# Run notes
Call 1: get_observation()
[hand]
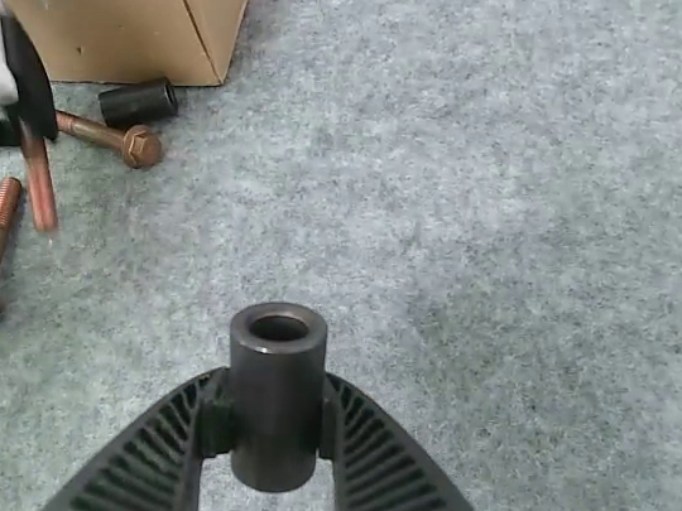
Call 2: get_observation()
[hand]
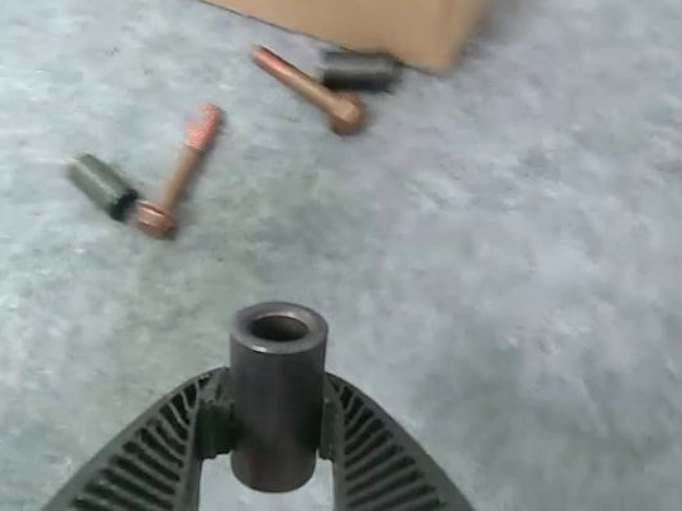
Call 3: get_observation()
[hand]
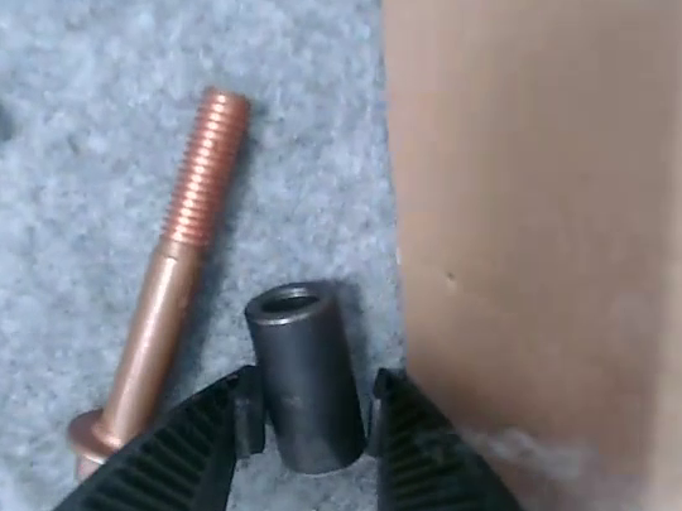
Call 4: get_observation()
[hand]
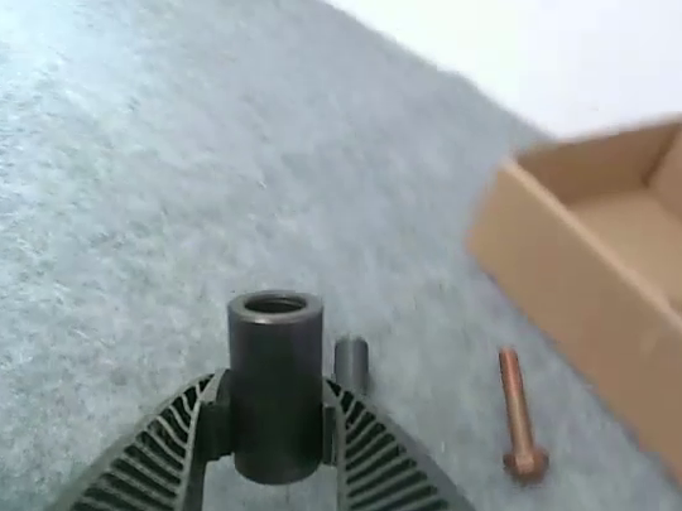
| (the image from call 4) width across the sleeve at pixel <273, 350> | 19 mm |
